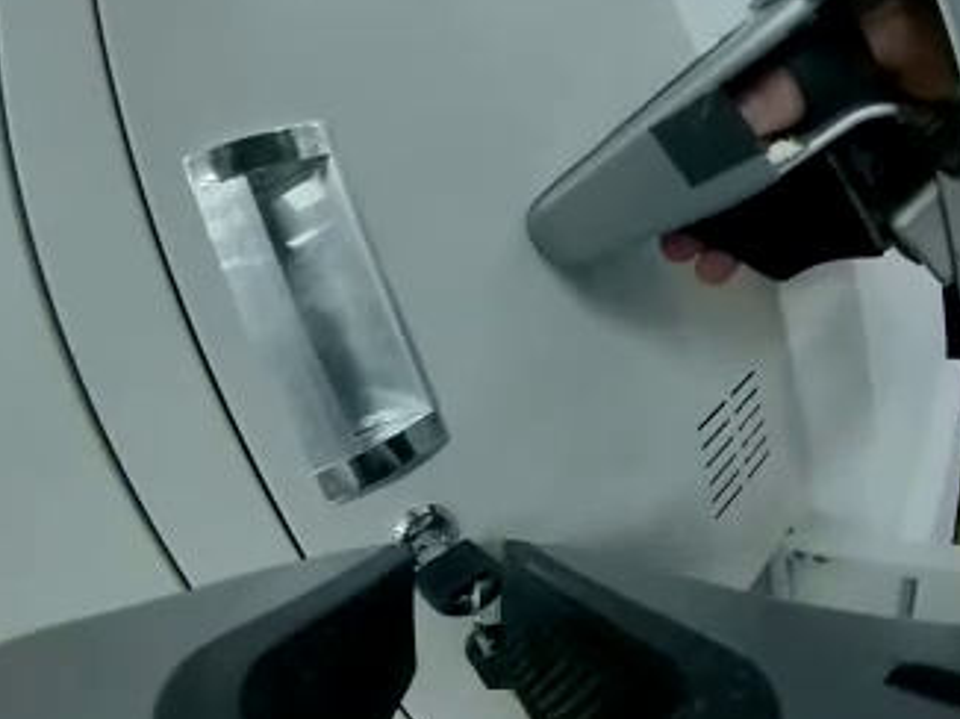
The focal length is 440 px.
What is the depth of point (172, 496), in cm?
10.4
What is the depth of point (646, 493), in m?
0.18
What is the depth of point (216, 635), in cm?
5.6
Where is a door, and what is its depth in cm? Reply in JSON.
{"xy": [490, 22], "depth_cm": 16.0}
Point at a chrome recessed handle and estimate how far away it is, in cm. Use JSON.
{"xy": [307, 307], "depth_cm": 12.4}
